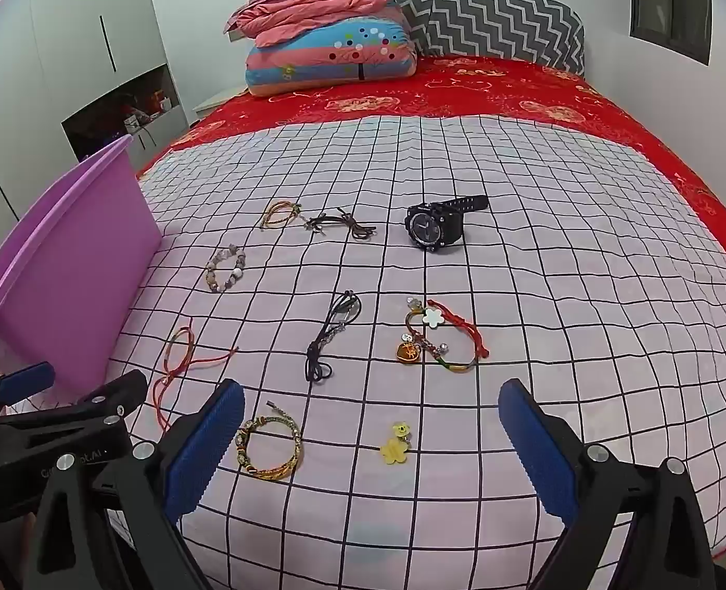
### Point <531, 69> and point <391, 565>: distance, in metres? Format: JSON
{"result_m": 1.841}

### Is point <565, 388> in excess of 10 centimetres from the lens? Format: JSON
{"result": true}

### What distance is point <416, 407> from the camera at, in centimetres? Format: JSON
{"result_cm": 24.4}

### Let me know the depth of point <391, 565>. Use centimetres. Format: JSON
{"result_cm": 16.3}

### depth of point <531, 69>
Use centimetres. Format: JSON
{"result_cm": 114.0}

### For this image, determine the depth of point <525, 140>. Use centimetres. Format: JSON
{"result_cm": 55.7}

